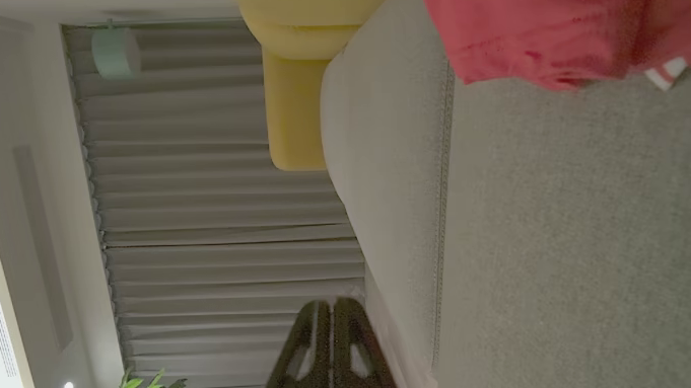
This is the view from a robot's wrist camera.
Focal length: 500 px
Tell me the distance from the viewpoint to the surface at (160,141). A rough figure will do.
12 feet
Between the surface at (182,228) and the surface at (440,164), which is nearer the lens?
the surface at (440,164)
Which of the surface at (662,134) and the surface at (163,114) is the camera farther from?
the surface at (163,114)
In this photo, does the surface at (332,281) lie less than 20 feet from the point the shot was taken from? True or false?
true
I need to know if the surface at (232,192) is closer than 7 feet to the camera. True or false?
false
